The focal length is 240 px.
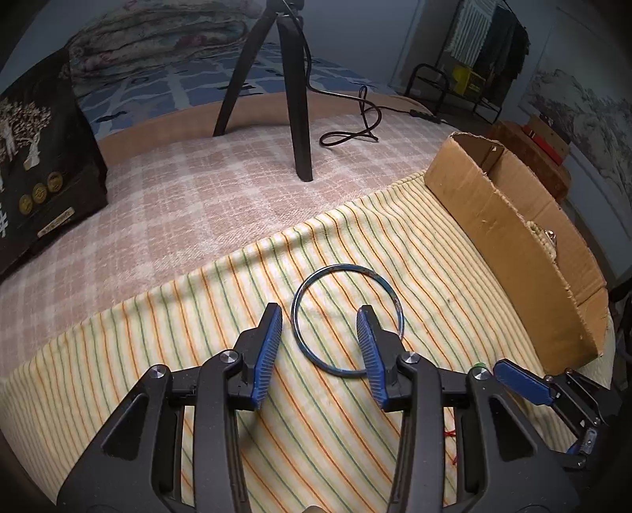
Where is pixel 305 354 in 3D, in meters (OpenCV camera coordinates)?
(-0.006, 0.055, 0.120)

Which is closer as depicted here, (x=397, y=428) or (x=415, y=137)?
(x=397, y=428)

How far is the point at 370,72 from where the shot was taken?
1.514 meters

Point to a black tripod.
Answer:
(300, 118)

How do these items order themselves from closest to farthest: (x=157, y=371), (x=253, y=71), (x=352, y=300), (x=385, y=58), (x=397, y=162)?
1. (x=157, y=371)
2. (x=352, y=300)
3. (x=397, y=162)
4. (x=253, y=71)
5. (x=385, y=58)

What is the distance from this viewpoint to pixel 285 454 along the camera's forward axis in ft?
0.284

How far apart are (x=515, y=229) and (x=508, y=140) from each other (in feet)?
5.240

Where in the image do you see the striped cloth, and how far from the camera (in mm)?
[198, 324], 117 mm

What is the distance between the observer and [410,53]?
1442mm

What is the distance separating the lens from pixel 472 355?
0.132 m

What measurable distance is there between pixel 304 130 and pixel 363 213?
0.303 ft

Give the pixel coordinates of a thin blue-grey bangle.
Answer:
(344,267)

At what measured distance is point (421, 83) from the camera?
5.607 feet

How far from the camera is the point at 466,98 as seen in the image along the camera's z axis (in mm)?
1528

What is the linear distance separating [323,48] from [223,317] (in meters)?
1.747

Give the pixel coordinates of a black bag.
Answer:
(44,178)

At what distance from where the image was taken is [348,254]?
0.537 ft

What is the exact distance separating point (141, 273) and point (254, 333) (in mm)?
97

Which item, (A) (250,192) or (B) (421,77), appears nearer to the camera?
(A) (250,192)

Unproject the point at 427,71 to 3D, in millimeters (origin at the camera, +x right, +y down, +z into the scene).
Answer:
(908, -1466, 1453)

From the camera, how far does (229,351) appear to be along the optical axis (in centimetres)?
7.4
